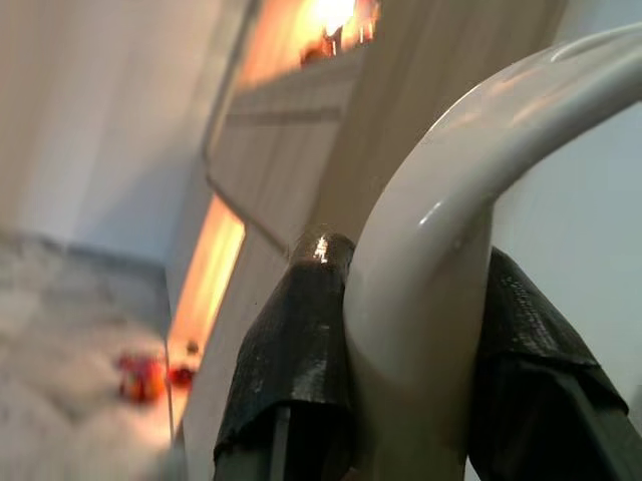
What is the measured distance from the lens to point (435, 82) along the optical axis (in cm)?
86.0

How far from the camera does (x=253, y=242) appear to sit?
44.25 inches

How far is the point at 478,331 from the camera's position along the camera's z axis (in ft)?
0.20

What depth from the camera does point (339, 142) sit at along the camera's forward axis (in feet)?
2.74

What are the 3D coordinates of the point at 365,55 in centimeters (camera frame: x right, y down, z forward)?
(9.1, -36.6, 83.3)

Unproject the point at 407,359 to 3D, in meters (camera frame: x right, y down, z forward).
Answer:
(0.012, 0.018, 0.058)

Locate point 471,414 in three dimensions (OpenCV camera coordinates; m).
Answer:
(0.023, 0.028, 0.063)

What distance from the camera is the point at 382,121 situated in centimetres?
84.5

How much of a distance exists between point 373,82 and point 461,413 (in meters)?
0.84

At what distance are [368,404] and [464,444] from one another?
0.02 metres

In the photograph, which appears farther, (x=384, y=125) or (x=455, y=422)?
(x=384, y=125)

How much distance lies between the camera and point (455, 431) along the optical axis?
64 mm

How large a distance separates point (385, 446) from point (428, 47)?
906 mm

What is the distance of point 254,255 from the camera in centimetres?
109.1

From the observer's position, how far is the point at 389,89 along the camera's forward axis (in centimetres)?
83.7

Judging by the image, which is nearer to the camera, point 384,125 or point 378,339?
point 378,339

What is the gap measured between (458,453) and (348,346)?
27 millimetres

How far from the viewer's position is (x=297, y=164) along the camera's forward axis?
3.217 feet

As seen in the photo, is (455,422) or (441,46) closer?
(455,422)

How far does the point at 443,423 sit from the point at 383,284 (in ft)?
0.08

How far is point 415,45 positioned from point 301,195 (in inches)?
15.38
